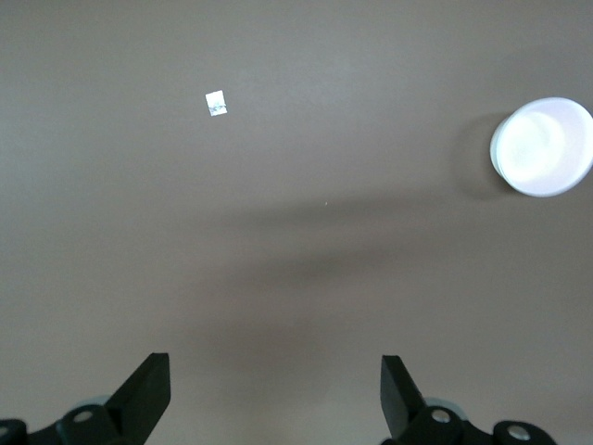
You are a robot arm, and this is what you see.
Q: the depth at the surface at (428, 19)? A rough figure will do. Say it as you would aloud.
A: four hundred sixty millimetres
Q: What's the length of the vector from the surface at (361, 307) to the surface at (505, 229)? A rough figure will do. Say it as you would aloud.
A: two hundred forty-one millimetres
Q: How far back from the lens is the surface at (57, 195)? A rough figure will do. Say it as you would aloud.
A: five hundred thirty-five millimetres
Q: What is the depth value of the surface at (361, 307)? A rough figure will do. Say it as you would aloud.
A: five hundred sixty-one millimetres
Q: Which of the surface at (127, 396) and the surface at (505, 229) is at the greater distance from the camera?
A: the surface at (505, 229)
Q: please estimate depth for the surface at (247, 136)
A rough figure will do. Say it as you would aloud.
A: five hundred four millimetres
